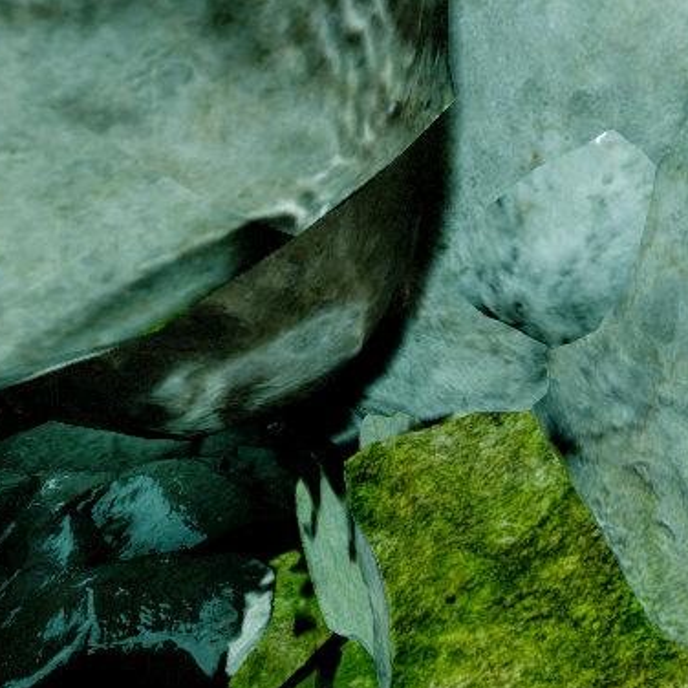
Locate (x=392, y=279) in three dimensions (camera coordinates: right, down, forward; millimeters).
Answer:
(122, -144, 1419)

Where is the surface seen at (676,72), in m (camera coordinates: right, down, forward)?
(0.50, -0.40, 0.89)

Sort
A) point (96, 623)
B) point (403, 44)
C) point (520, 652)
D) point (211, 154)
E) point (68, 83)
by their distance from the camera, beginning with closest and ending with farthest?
point (68, 83), point (211, 154), point (403, 44), point (520, 652), point (96, 623)

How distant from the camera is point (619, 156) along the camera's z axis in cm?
100

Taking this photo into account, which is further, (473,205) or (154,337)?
(473,205)

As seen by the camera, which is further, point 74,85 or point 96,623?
point 96,623

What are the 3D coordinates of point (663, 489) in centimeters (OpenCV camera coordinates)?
(67, 30, 112)

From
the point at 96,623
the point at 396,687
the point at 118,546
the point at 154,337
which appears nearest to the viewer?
the point at 154,337

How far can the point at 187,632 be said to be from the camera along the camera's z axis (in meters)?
7.94

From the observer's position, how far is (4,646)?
886 centimetres

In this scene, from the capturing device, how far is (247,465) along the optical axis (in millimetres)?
12156

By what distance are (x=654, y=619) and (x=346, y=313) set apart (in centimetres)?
93

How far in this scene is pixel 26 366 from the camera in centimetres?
80

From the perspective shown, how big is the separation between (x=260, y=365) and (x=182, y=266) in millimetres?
485

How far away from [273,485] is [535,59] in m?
11.1

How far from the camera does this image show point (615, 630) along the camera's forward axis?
3.69 feet

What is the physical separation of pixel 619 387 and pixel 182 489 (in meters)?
10.9

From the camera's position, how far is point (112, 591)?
9.06 meters

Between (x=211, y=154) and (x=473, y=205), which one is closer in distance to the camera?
(x=211, y=154)

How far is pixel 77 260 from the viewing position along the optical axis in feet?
2.46

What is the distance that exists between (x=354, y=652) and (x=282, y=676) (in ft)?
3.63

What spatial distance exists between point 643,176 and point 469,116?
32 cm

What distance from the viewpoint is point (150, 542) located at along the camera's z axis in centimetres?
1029
